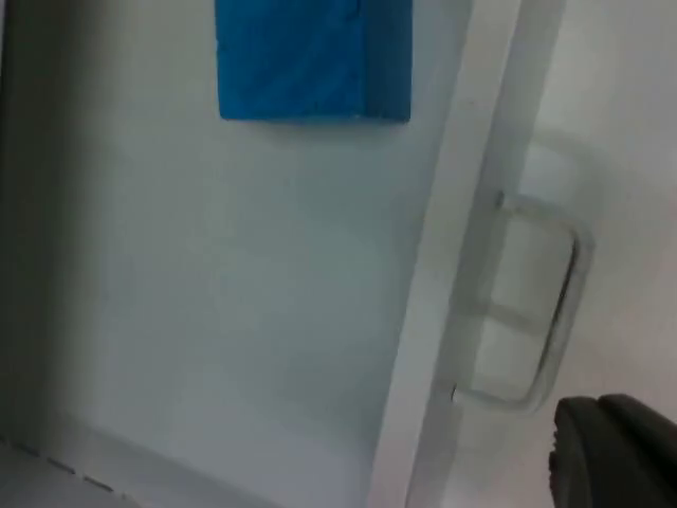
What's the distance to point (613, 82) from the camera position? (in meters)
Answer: Roughly 0.206 m.
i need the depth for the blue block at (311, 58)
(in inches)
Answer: I'd say 7.7 in.
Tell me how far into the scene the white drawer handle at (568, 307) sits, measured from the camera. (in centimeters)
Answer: Roughly 22.0 cm.
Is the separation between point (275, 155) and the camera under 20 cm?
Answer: nope
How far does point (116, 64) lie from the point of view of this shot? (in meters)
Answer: Around 0.280 m.
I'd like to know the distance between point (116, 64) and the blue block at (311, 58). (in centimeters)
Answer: It comes to 12.4 cm.
